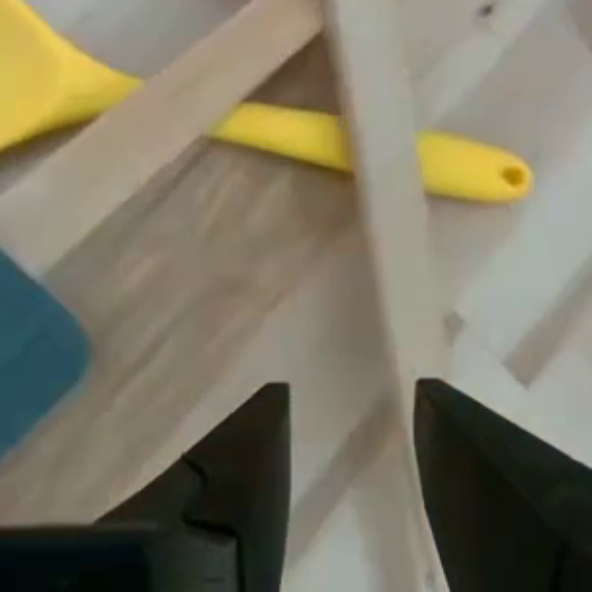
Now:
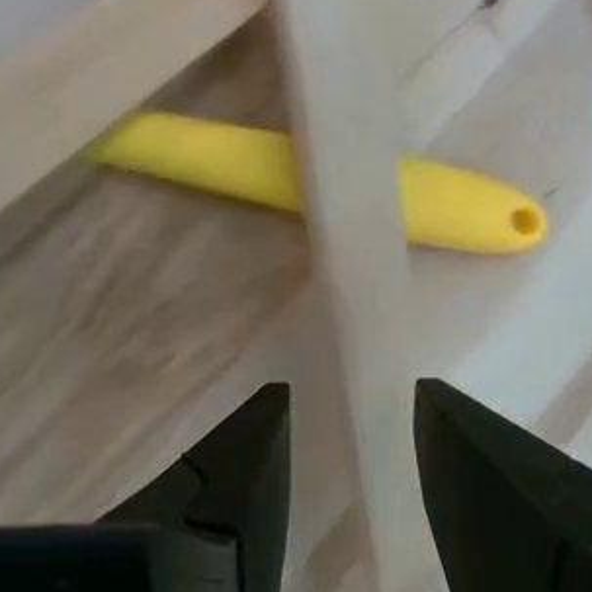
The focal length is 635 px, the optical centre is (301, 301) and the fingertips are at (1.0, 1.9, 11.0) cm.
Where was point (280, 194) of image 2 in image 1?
[334, 159]
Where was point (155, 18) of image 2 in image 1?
[253, 42]
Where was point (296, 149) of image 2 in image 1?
[346, 126]
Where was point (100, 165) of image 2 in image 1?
[212, 139]
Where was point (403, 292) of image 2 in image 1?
[423, 236]
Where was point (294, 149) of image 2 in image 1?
[344, 126]
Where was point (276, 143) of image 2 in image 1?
[332, 123]
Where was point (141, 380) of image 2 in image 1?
[239, 289]
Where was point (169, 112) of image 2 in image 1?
[259, 102]
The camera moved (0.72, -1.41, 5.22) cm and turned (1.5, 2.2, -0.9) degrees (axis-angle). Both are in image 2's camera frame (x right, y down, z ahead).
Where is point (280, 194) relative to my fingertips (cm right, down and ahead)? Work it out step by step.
In image 1: (334, 159)
Lens distortion: small
Corrected for the turn = (334, 159) rotated by (-1.5, -2.2, 0.9) degrees = (312, 177)
Disparity in x = 312 - 280 = 32 px
Pixels from centre = 312 - 301 = 11 px
Depth = (focal length * move right - pixels from centre * move ahead) / disparity = (635 * 0.72 - 11 * 5.22) / 32 = (457.2 - 57.42) / 32 = 399.78 / 32 = 12.5 cm
Right of the camera = (x - centre x) * depth / focal length = (280 - 301) * 12.5 / 635 = -0.4 cm
Down from the camera = (y - centre y) * depth / focal length = (194 - 301) * 12.5 / 635 = -2.1 cm
Offset = (right, down, depth) - fingertips = (-0.4, -2.1, 12.5) - (1.0, 1.9, 11.0) = (-1.4, -4.0, 1.5) cm
Between the fingers? no
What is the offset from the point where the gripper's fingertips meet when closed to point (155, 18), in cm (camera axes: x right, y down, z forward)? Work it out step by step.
In image 1: (253, 42)
Lens distortion: small
Corrected for the turn = (253, 42) rotated by (-1.5, -2.2, 0.9) degrees = (233, 59)
Disparity in x = 233 - 155 = 78 px
Pixels from centre = 233 - 301 = -68 px
Depth = (focal length * move right - pixels from centre * move ahead) / disparity = (635 * 0.72 - (-68) * 5.22) / 78 = (457.2 - (-354.96)) / 78 = 812.16 / 78 = 10.4 cm
Right of the camera = (x - centre x) * depth / focal length = (155 - 301) * 10.4 / 635 = -2.4 cm
Down from the camera = (y - centre y) * depth / focal length = (18 - 301) * 10.4 / 635 = -4.6 cm
Offset = (right, down, depth) - fingertips = (-2.4, -4.6, 10.4) - (1.0, 1.9, 11.0) = (-3.4, -6.5, -0.6) cm
Between the fingers? no
